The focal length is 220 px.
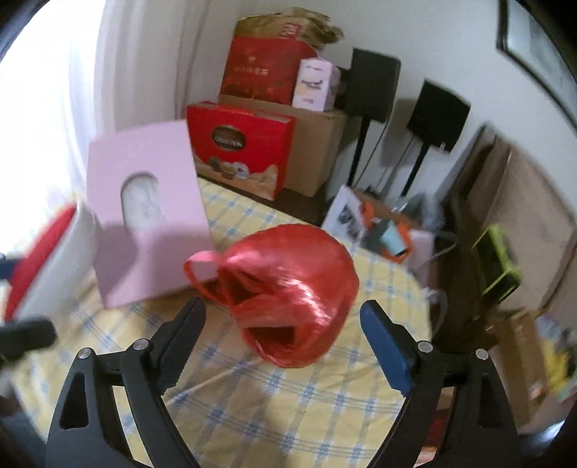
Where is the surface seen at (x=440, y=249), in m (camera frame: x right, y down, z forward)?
(0.483, 0.034, 0.560)

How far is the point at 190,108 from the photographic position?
542mm

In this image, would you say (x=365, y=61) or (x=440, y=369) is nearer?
(x=440, y=369)

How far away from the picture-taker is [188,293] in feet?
0.628

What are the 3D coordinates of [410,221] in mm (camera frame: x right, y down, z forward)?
(410, -56, 628)

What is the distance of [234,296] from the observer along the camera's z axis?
147mm

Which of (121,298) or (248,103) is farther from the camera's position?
(248,103)

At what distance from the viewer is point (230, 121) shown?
530 mm

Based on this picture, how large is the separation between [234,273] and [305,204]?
548mm

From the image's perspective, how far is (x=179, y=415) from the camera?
0.365 feet

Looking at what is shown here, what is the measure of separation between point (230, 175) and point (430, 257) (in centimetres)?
65.1

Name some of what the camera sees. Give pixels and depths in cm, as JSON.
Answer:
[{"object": "red plastic bag", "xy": [289, 288], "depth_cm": 12.5}]

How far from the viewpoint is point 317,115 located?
0.528 meters

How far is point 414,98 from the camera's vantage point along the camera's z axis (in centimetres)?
64.4

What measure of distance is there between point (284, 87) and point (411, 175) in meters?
0.570

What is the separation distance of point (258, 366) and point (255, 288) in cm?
7.4

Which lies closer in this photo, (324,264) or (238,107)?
(324,264)

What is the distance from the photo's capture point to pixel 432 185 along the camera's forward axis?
81.1cm
